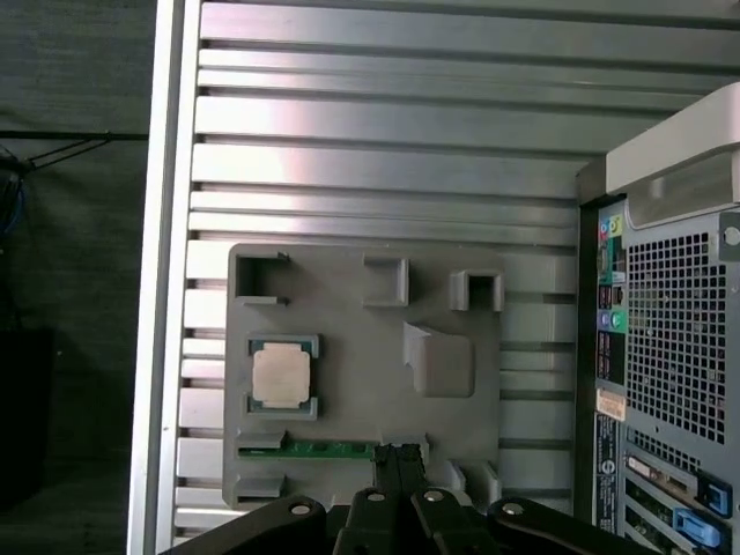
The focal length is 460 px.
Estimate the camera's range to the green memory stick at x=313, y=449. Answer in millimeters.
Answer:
Around 346 mm.
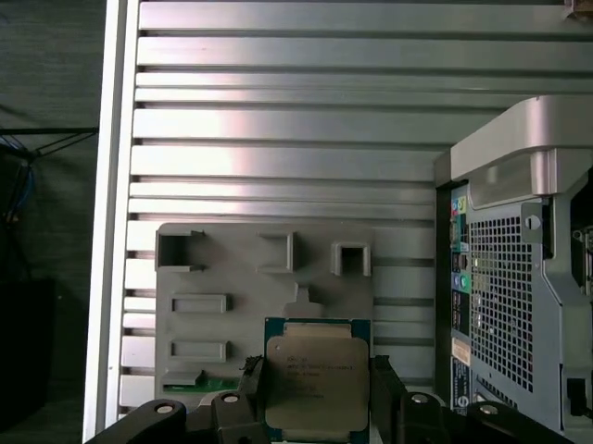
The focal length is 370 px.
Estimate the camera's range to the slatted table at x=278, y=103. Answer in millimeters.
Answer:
Around 385 mm.
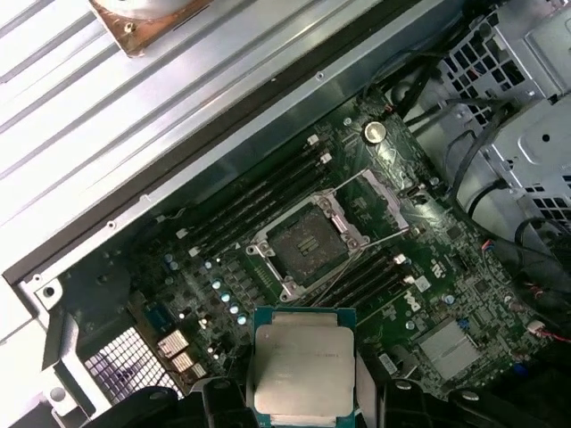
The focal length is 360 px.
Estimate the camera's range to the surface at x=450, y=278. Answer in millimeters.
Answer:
Around 340 mm.
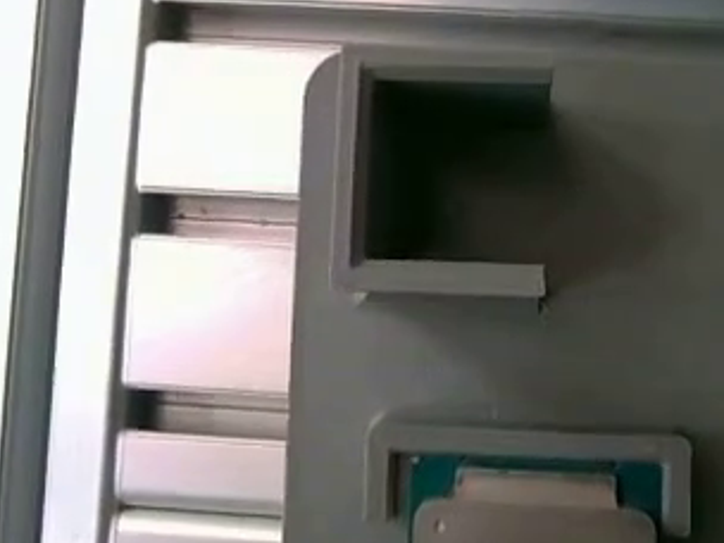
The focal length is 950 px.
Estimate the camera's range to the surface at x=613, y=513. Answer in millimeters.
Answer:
Around 162 mm.
